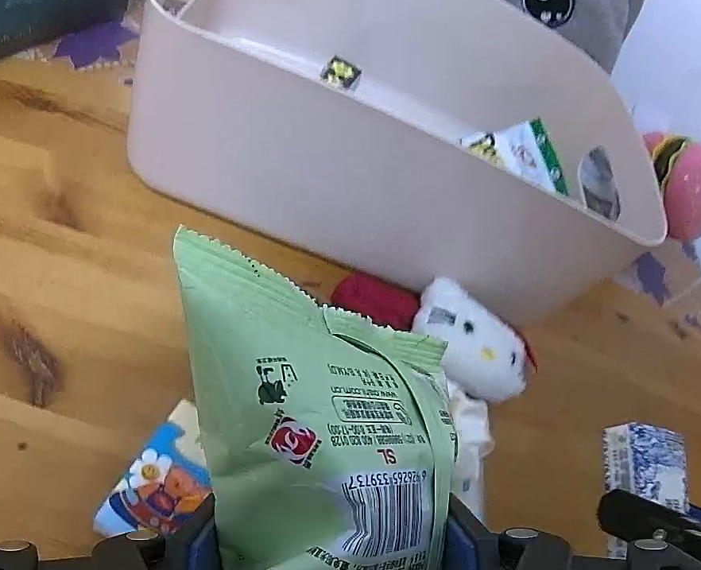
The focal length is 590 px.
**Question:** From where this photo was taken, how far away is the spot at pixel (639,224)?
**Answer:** ~0.318 meters

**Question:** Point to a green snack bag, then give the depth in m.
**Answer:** (311,433), 0.109 meters

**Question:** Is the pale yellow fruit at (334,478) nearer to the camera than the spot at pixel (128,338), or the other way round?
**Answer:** pale yellow fruit not visible

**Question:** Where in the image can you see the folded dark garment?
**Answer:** not in view

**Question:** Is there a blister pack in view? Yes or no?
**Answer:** no

